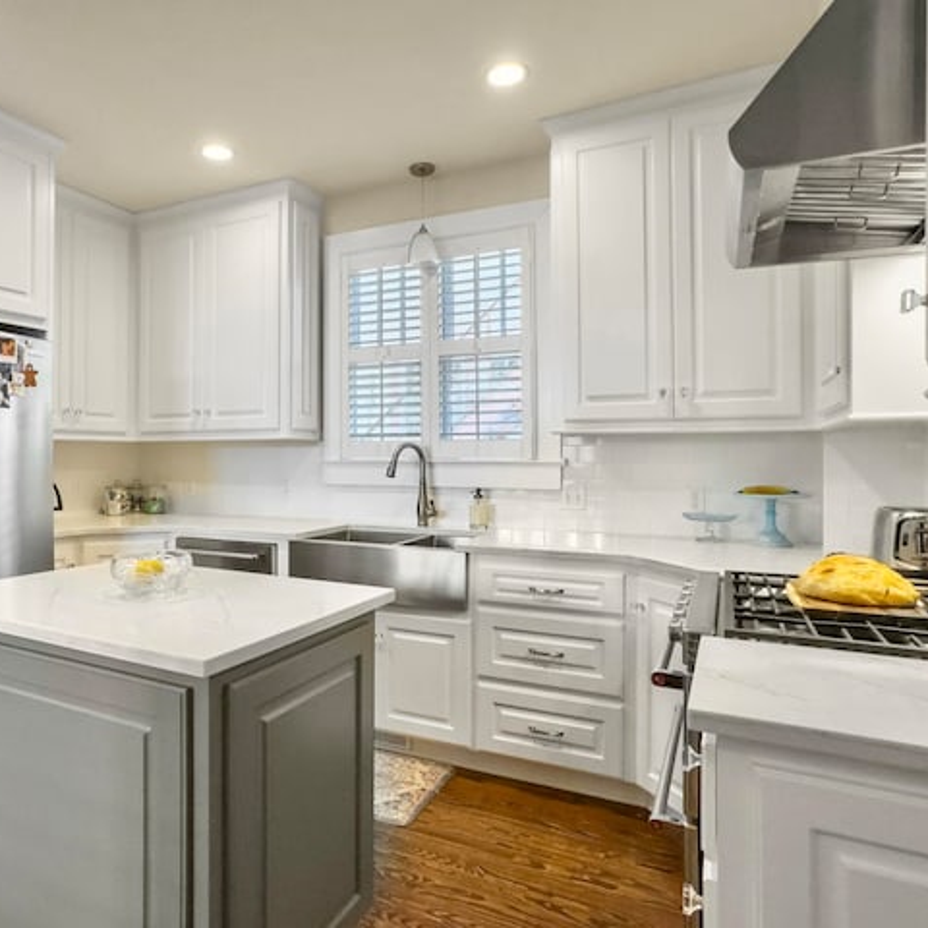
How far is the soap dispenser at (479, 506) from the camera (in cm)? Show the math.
Edge pixels: (481, 488), (480, 531)
Actual size ≈ 19.4 cm
Size in the image = √((481 - 480)² + (531 - 488)²) = 43 px
Focal length ≈ 700 px
Distance from the camera = focal length × actual size / size in the image = 700 × 19.4 / 43 = 315.8 cm
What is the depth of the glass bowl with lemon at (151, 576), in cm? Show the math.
Edge pixels: (111, 573), (192, 566)
Actual size ≈ 20.1 cm
Size in the image = √((192 - 111)² + (573 - 566)²) = 81 px
Distance from the camera = focal length × actual size / size in the image = 700 × 20.1 / 81 = 173.7 cm
